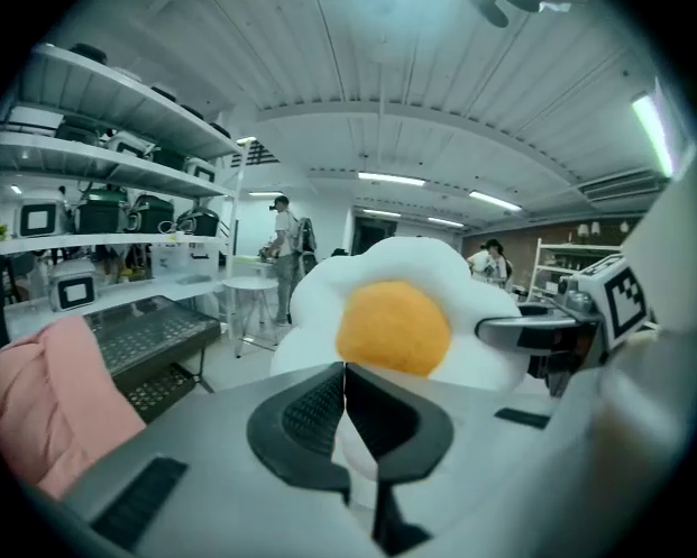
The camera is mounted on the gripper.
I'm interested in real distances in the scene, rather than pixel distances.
What's the spatial distance between the point at x=269, y=294 and the point at x=218, y=194? A rough figure will do.
Answer: 2.3 m
What's the camera depth reading for the point at x=269, y=294? A rough figure will do.
Answer: 3.2 m
I'd like the distance from the camera to the point at x=216, y=308. A rough figure will do.
Answer: 1.6 m
Camera distance of the point at x=218, y=194? A rough figure will do.
Answer: 1.2 m
